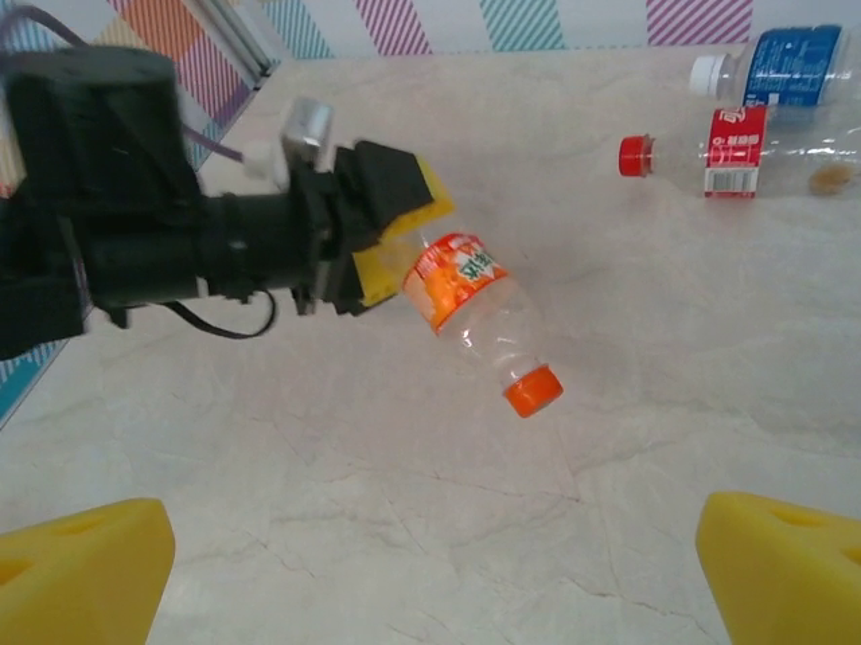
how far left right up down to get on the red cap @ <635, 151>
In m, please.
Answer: right: 0.154 m, up: 0.015 m
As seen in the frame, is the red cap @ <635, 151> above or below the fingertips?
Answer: above
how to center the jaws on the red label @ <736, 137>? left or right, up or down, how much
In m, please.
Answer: right: 0.202 m, up: 0.031 m
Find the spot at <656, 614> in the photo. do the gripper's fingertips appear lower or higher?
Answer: higher
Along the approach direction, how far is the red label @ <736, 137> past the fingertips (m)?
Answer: 0.297 m
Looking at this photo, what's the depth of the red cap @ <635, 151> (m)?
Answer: 0.392 m
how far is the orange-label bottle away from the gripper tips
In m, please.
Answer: 0.233 m
